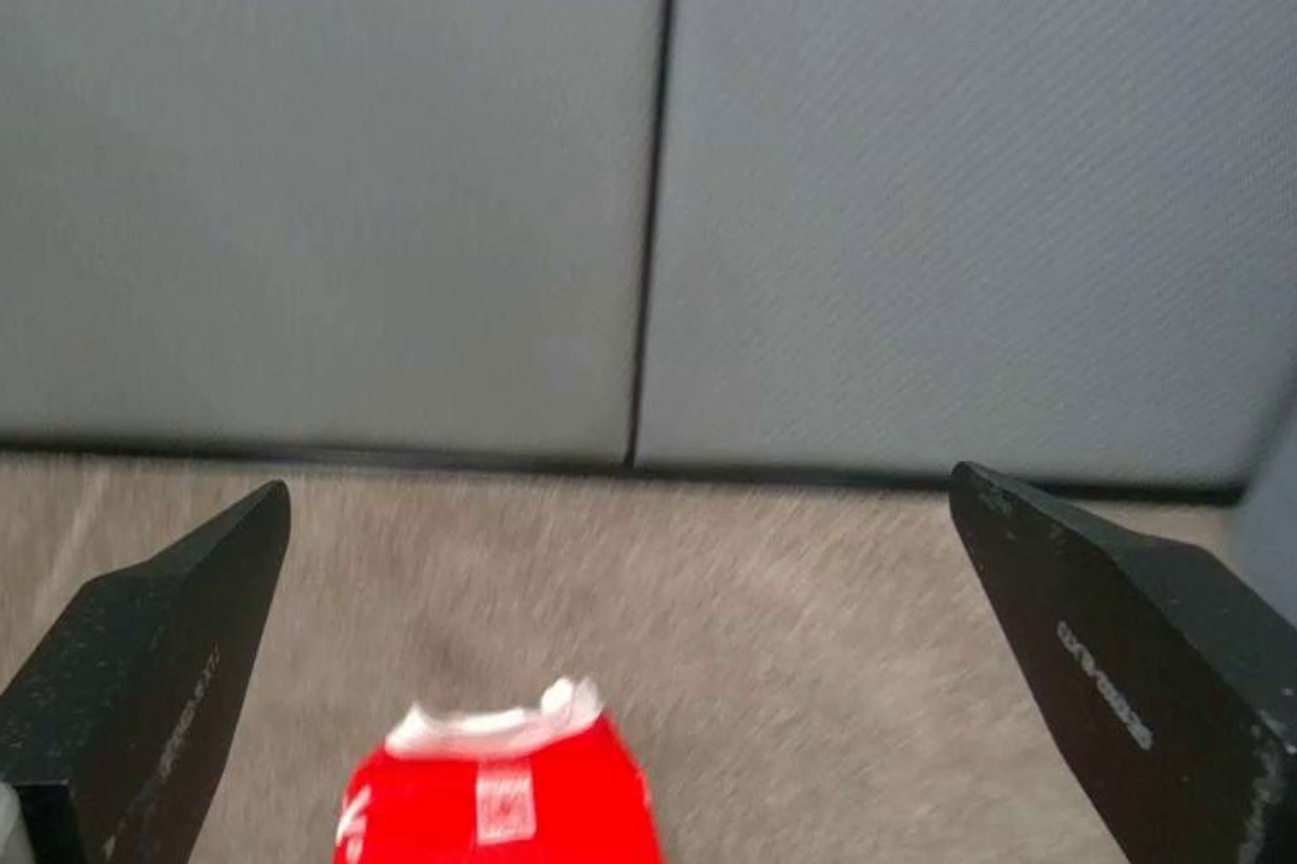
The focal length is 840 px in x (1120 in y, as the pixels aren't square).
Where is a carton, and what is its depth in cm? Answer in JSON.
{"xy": [496, 844], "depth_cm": 39.8}
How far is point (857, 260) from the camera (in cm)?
51.6
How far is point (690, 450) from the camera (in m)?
0.605
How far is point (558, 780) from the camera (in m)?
0.414
